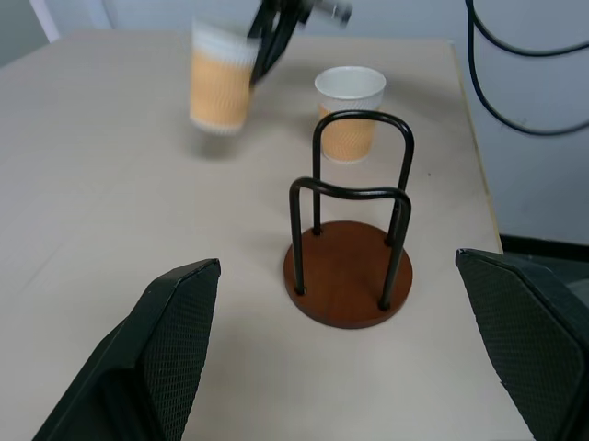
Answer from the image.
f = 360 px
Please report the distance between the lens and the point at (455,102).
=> About 47.2 centimeters
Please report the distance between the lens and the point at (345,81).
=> About 37.8 centimeters
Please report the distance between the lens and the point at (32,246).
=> About 32.4 centimeters
